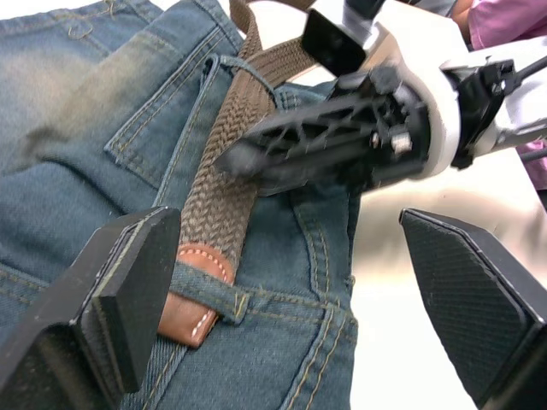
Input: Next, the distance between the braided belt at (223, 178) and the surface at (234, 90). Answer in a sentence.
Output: I'd say 70 mm.
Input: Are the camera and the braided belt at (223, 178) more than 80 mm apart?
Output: yes
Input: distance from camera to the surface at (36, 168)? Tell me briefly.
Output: 186 mm.
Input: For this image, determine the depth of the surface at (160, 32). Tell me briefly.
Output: Approximately 261 mm.
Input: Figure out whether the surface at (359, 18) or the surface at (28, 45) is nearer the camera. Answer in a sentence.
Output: The surface at (359, 18) is closer.
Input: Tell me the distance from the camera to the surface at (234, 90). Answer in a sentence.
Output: I'd estimate 216 mm.
